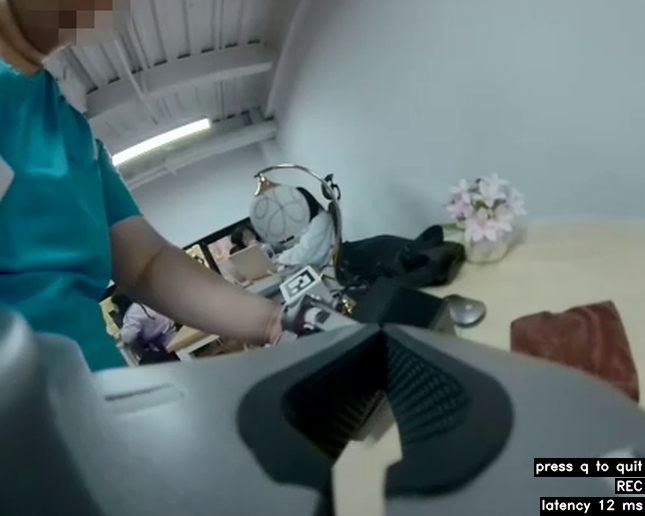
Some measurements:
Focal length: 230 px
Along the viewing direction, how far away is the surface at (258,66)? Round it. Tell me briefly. Its depth is about 186 cm.
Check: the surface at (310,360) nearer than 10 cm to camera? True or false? True.
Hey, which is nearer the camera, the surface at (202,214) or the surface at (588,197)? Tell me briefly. The surface at (588,197) sits closer.
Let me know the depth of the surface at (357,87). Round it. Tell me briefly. The camera is 124 cm from the surface at (357,87).
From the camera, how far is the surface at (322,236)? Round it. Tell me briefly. About 134 cm.
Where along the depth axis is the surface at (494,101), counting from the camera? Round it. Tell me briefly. That's 60 cm.
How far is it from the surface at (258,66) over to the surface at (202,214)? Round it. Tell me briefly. Best guess: 226 cm.
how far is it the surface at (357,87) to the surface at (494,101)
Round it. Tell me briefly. About 94 cm, straight-line.
